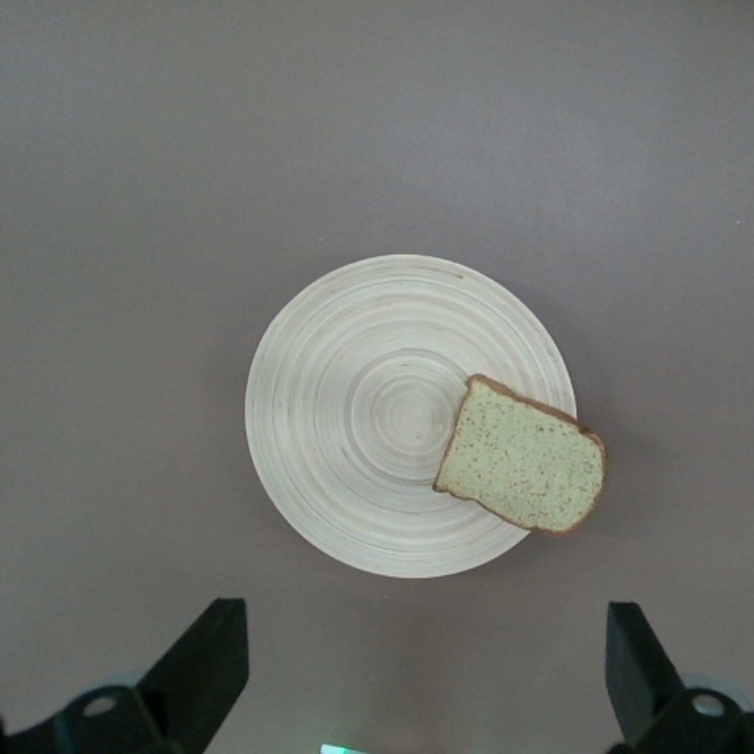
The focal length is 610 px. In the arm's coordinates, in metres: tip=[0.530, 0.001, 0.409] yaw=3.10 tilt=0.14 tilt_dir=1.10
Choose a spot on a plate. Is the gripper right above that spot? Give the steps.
Plate: pixel (363, 362)
Spot straight below the gripper: (483, 357)
Gap right in the picture ≈ -0.110 m
Gap up in the picture ≈ -0.004 m
Picture right, in the arm's axes = (cos(yaw), sin(yaw)) = (cos(3.10), sin(3.10)) = (-0.999, 0.042)
Picture up, in the arm's axes = (-sin(yaw), cos(yaw)) = (-0.042, -0.999)
Move = gap right × picture right + gap up × picture up = -0.110 × (-0.999, 0.042) + (-0.004) × (-0.042, -0.999) = (0.110, -0.001) m
Goal = tip + move = (0.530, 0.001) + (0.110, -0.001) = (0.640, 0.000) m
Length of the move = √(0.110² + (-0.001)²) = 0.110 m
Lined up (within 0.02 m)? 0.110 ≥ 0.02, so no
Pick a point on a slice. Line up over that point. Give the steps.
Slice: pixel (520, 459)
Spot straight below the gripper: (483, 357)
Gap right in the picture ≈ 0.033 m
Gap up in the picture ≈ -0.085 m
Picture right, in the arm's axes = (cos(yaw), sin(yaw)) = (cos(3.10), sin(3.10)) = (-0.999, 0.042)
Picture up, in the arm's axes = (-sin(yaw), cos(yaw)) = (-0.042, -0.999)
Move = gap right × picture right + gap up × picture up = 0.033 × (-0.999, 0.042) + (-0.085) × (-0.042, -0.999) = (-0.029, 0.086) m
Goal = tip + move = (0.530, 0.001) + (-0.029, 0.086) = (0.501, 0.087) m
Length of the move = √((-0.029)² + 0.086²) = 0.091 m
Lined up before moving (within 0.02 m)? 0.091 ≥ 0.02, so no
